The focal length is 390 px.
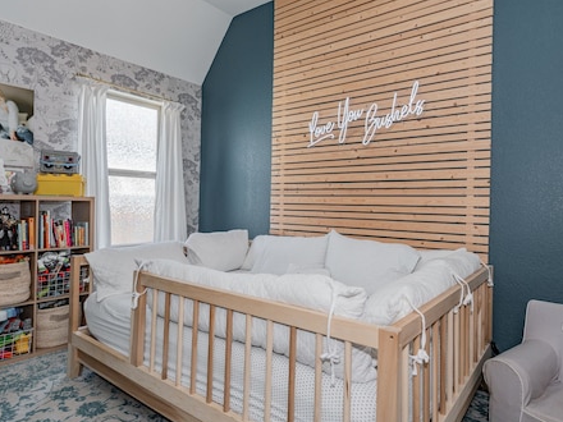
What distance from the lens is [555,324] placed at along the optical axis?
2056 mm

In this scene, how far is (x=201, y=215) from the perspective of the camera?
4506 mm

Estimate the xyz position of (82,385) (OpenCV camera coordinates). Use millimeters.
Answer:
(-1205, 1057, 2433)

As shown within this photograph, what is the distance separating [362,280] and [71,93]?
295cm

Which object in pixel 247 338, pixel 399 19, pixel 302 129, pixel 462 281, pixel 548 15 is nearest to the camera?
pixel 247 338

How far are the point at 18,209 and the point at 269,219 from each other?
2.07 metres

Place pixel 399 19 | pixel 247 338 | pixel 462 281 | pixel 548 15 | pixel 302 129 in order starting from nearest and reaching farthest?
pixel 247 338
pixel 462 281
pixel 548 15
pixel 399 19
pixel 302 129

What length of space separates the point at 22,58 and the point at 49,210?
124cm

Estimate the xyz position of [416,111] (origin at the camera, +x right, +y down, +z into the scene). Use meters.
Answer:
(0.99, -0.73, 2.78)

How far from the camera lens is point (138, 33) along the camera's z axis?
3.68 metres

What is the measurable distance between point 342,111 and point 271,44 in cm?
115

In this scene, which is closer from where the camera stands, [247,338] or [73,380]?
[247,338]

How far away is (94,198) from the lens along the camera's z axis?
3.19 m

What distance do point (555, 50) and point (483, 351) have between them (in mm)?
1847

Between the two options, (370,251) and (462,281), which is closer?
(462,281)

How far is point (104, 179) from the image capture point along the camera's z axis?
11.9ft

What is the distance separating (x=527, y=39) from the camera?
233cm

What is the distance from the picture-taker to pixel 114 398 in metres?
2.26

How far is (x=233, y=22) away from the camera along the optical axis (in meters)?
4.15

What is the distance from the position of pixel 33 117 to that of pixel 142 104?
1047 mm

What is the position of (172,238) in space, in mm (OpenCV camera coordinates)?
(-1145, 284, 4131)

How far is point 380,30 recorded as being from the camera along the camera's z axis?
298cm

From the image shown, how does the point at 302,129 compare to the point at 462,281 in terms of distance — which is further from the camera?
the point at 302,129
